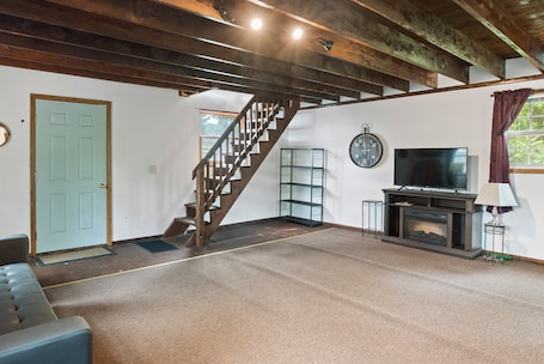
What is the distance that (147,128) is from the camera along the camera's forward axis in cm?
545

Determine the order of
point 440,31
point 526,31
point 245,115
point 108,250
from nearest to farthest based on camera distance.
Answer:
point 440,31, point 526,31, point 108,250, point 245,115

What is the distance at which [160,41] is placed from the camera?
10.2 feet

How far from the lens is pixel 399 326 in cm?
309

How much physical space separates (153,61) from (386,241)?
425cm

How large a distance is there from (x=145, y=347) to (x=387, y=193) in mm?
4367

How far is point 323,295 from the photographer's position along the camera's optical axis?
12.0 ft

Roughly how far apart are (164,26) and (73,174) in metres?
2.97

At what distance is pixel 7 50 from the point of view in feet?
11.9

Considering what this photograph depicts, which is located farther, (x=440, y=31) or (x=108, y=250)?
(x=108, y=250)

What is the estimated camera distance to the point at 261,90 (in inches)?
228

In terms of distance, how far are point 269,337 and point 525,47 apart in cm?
371

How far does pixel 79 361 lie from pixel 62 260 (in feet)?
11.2

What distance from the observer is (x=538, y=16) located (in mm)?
3499

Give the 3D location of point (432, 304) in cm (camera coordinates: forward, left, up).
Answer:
(356, -141, -108)

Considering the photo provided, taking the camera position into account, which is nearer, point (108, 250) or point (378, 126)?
point (108, 250)

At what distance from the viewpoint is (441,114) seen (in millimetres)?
5651

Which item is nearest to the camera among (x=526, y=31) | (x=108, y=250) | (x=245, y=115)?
(x=526, y=31)

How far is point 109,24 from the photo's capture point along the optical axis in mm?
2786

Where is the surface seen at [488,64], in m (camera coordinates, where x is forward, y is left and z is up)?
(4.54, -2.52, 1.40)

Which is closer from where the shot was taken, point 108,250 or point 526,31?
point 526,31

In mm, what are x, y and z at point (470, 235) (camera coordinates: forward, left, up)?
(5178, -2556, -673)

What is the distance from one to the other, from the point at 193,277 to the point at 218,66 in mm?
2424
